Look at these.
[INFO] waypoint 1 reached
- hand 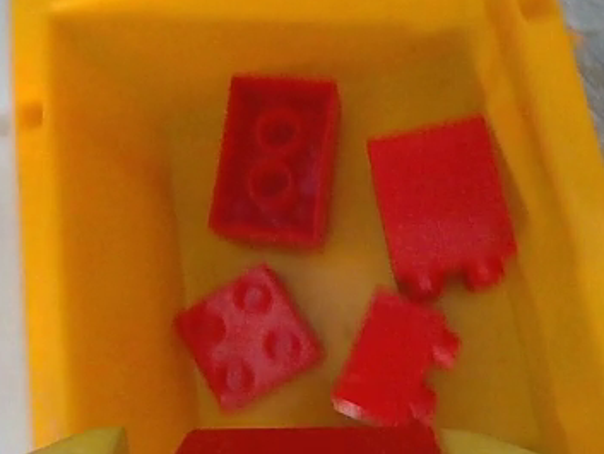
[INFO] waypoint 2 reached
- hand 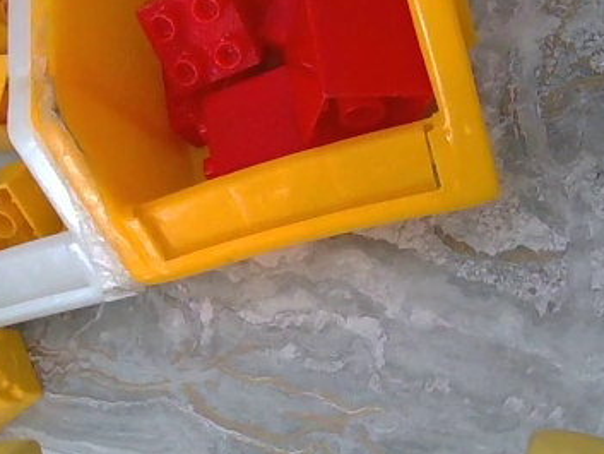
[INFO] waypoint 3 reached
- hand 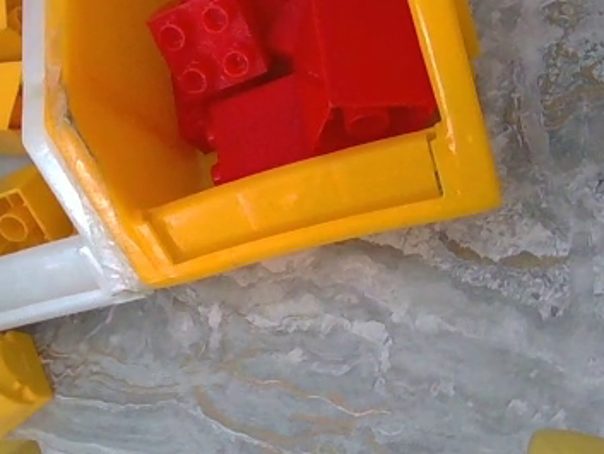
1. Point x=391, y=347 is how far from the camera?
Somewhere near 22 centimeters.
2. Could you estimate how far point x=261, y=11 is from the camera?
Looks like 23 centimeters.
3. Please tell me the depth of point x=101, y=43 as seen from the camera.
22 centimeters or so.
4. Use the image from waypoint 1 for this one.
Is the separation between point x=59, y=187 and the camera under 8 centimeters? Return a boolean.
false
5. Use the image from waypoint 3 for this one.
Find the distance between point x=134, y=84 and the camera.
About 23 centimeters from the camera.
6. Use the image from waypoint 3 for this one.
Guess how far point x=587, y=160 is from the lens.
21 centimeters.
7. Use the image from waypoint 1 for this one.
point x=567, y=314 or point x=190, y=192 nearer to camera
Point x=567, y=314 is in front.
